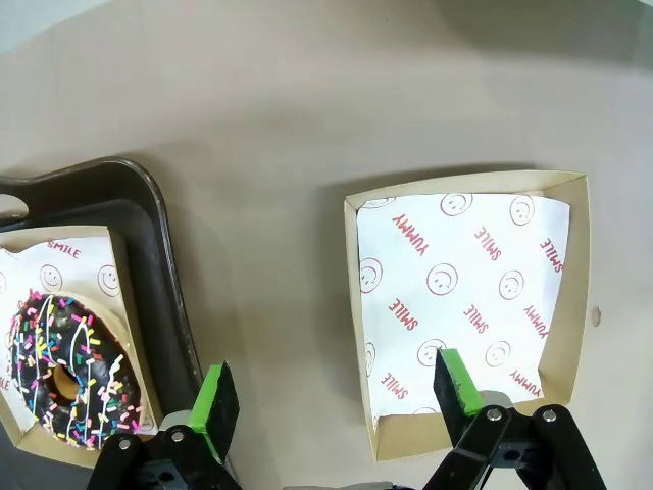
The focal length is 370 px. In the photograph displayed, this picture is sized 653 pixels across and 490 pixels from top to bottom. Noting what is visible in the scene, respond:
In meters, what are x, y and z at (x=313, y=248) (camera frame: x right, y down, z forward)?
(-0.006, -0.001, 0.187)

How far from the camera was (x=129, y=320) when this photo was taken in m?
0.157

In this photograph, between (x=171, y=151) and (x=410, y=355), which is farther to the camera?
(x=410, y=355)

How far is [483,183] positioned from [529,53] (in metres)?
0.092

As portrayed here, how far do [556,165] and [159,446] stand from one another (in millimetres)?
235

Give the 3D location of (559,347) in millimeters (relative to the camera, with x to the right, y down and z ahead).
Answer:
(148, 62, 196)

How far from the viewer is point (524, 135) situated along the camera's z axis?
18.2 centimetres

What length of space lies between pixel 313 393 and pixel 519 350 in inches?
5.12

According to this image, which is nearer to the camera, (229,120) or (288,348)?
(229,120)

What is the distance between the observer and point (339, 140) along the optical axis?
0.179 metres

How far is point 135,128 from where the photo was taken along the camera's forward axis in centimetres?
17.2

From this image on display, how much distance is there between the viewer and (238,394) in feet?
0.656

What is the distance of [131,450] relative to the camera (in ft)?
0.277

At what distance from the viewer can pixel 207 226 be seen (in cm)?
18.3

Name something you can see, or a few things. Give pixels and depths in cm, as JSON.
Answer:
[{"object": "empty shallow cardboard box", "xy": [464, 296], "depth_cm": 19.4}]

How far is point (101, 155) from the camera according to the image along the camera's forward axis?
17.3 centimetres

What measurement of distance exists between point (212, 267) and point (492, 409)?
5.77 inches
